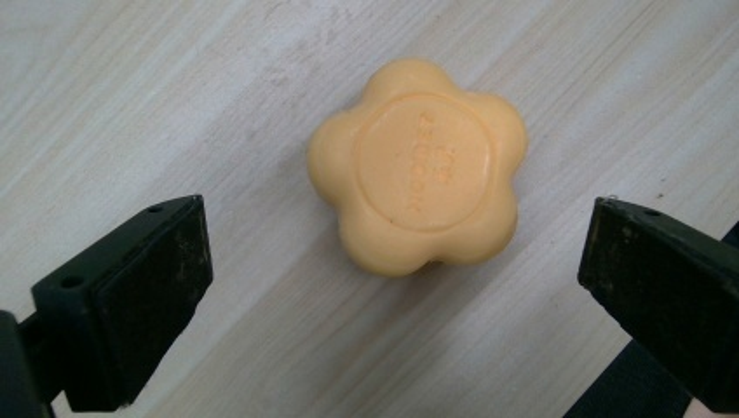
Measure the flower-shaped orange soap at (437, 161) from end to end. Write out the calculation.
Physical size ≈ 6.1 cm
Edge pixels: (312, 182), (525, 147)
Apparent size = √((525 - 312)² + (182 - 147)²) = 216 px
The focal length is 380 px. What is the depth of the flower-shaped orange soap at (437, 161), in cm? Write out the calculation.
Depth = focal length × physical size / apparent size = 380 × 6.1 / 216 = 10.7 cm
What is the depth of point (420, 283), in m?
0.134
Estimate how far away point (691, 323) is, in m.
0.064
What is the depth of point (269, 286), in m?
0.133
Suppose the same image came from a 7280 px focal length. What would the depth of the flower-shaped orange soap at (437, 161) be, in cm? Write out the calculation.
Depth = focal length × physical size / apparent size = 7280 × 6.1 / 216 = 205.6 cm
